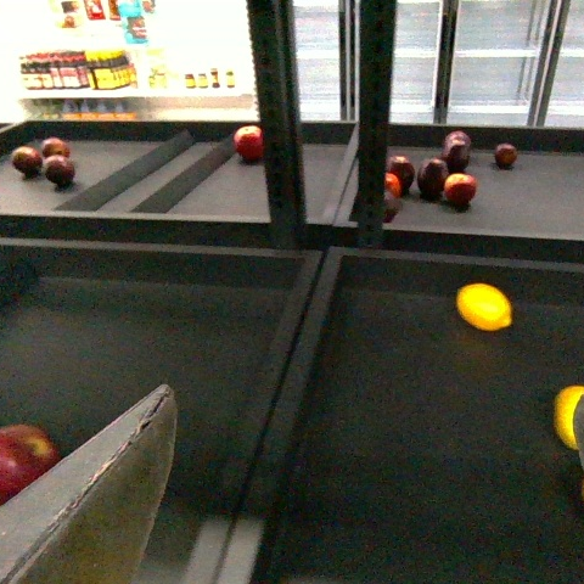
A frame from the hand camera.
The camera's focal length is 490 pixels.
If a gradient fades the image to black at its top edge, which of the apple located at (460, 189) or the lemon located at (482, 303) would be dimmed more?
The apple
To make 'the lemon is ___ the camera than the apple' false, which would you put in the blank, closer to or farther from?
Farther from
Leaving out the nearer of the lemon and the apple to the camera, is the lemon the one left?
No
